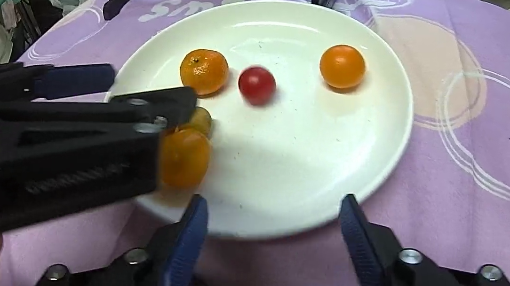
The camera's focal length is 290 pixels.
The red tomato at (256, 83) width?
It measures about 3.1 centimeters.

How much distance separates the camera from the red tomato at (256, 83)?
The camera is 22.7 centimeters from the red tomato at (256, 83).

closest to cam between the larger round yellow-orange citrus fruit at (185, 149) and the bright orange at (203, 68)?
The closer one is the larger round yellow-orange citrus fruit.

